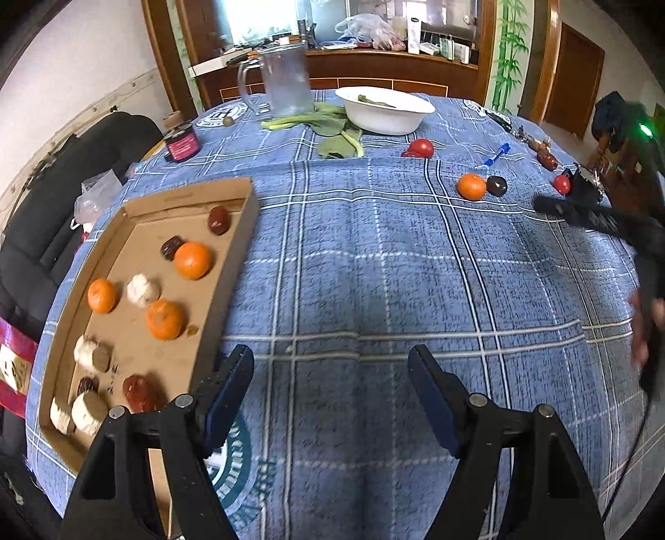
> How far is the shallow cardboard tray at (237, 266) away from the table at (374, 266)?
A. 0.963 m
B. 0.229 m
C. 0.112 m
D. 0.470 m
C
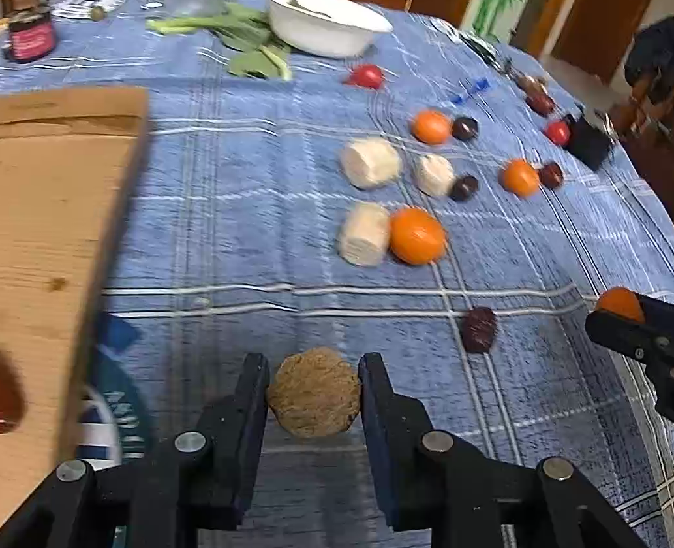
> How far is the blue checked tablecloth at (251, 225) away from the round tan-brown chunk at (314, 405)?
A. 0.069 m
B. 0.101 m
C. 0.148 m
C
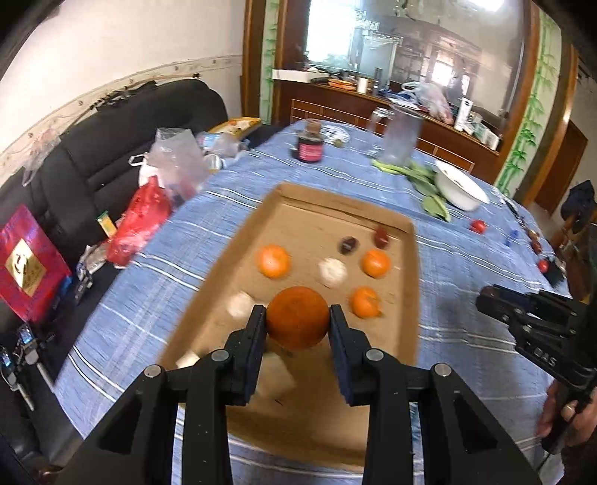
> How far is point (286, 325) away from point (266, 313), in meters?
0.013 m
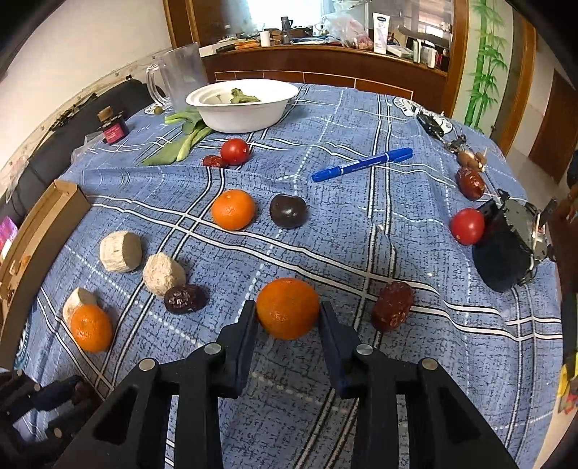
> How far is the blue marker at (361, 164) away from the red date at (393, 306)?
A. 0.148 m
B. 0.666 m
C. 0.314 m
A
